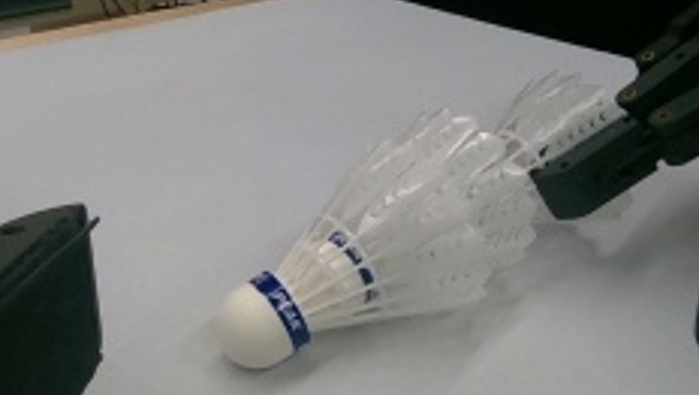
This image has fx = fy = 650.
How much more distant than the point at (429, 149) is the point at (1, 7), in meters? Number only.

1.18

The point at (194, 266) — depth, in meters? Number only.

0.25

The point at (498, 76) and the point at (405, 309): which of them is farther from the lens?

point at (498, 76)

